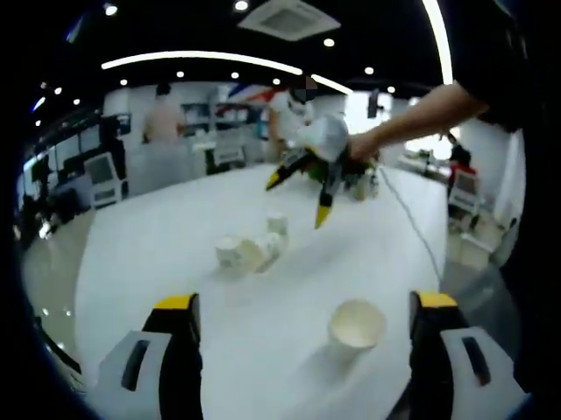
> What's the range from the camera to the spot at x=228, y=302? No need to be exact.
31 cm
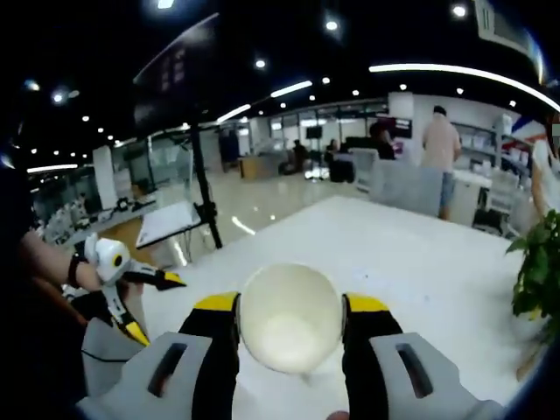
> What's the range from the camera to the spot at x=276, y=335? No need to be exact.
9 cm
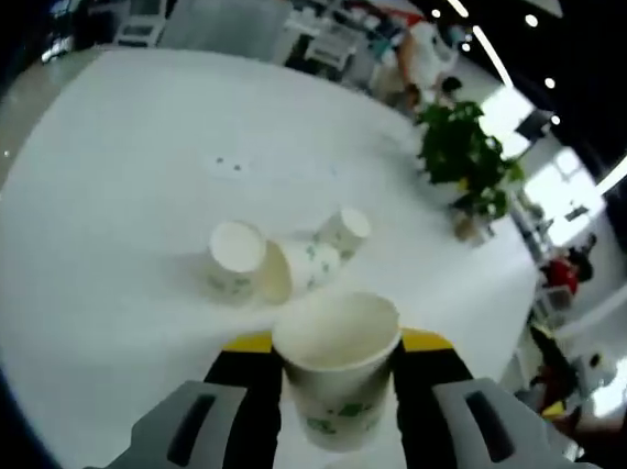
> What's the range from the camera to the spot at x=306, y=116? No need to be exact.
56 cm
